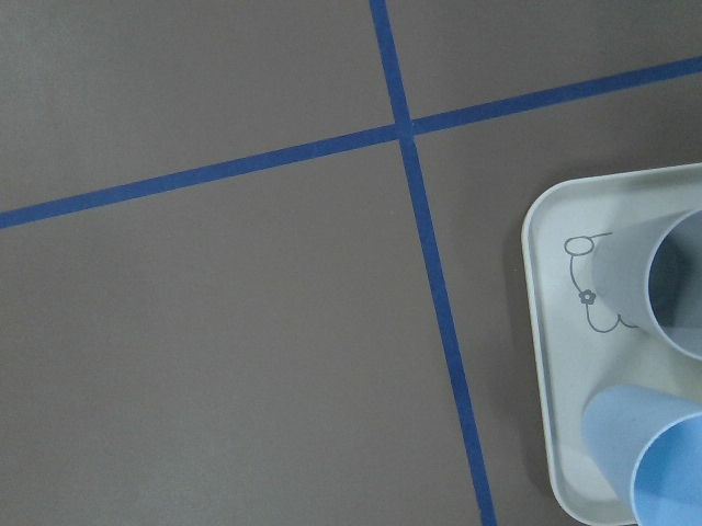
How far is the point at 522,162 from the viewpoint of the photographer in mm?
322

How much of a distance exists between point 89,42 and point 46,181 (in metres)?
0.093

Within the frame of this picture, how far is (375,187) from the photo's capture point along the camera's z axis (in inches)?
12.81

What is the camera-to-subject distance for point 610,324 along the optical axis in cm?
32.7

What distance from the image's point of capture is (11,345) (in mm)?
338

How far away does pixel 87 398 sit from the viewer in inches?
13.36

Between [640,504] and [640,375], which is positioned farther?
[640,375]

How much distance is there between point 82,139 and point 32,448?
8.26 inches

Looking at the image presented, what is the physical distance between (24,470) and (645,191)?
44.8cm

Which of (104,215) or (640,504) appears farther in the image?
(104,215)

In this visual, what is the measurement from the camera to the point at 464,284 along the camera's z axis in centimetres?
32.8

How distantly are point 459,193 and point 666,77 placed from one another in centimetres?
14.7

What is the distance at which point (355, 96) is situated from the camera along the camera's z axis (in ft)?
1.056

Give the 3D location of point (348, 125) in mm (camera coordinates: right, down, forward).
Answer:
(-2, -89, 323)

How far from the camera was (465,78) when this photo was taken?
31.9cm

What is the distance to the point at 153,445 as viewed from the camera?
1.117 ft

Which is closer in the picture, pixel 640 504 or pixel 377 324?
pixel 640 504

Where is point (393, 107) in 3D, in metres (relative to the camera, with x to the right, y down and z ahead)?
(0.026, -0.100, 0.322)

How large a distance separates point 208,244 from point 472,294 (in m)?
0.173

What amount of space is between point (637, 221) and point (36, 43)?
0.399m

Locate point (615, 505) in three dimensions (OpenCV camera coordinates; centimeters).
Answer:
(17.1, 15.6, 32.9)
